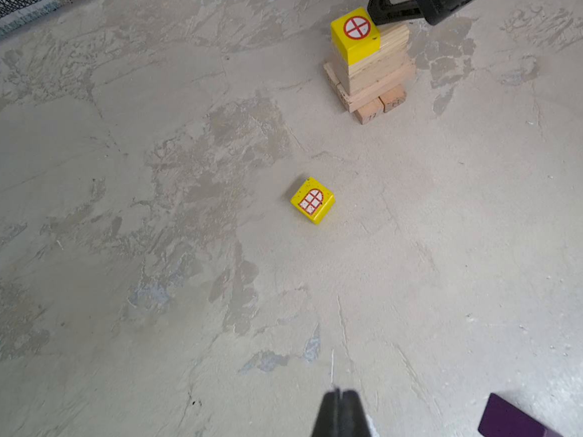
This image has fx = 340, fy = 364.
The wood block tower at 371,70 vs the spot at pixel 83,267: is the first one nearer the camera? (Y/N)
Y
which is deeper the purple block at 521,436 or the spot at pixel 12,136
spot at pixel 12,136
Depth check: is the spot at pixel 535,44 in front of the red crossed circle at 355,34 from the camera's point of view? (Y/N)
N
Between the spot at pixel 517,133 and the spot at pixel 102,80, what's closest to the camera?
spot at pixel 517,133
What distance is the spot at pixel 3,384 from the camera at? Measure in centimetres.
34.5
